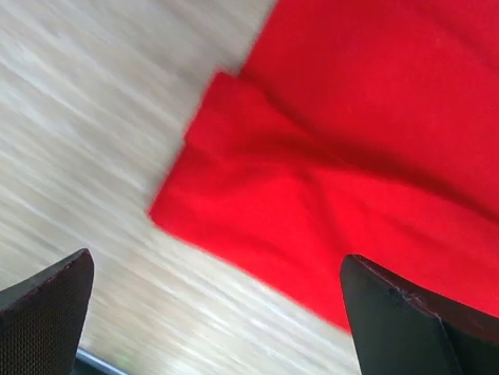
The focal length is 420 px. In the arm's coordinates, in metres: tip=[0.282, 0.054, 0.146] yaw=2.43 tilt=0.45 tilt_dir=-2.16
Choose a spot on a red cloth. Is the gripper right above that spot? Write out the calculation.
Red cloth: at (387, 128)
Spot straight below the gripper: (233, 150)
Offset right in the image ≈ 0.096 m
Offset up in the image ≈ 0.017 m
Image right, in the arm's axes = (cos(yaw), sin(yaw)) = (cos(2.43), sin(2.43)) = (-0.757, 0.653)
Image up, in the arm's axes = (-sin(yaw), cos(yaw)) = (-0.653, -0.757)
Move = offset right · image right + offset up · image up = 0.096 · (-0.757, 0.653) + 0.017 · (-0.653, -0.757) = (-0.084, 0.050) m
Goal = tip + move = (0.282, 0.054) + (-0.084, 0.050) = (0.198, 0.104) m
Distance to move = √((-0.084)² + 0.050²) = 0.098 m
Lined up (within 0.02 m)? 0.098 ≥ 0.02, so no
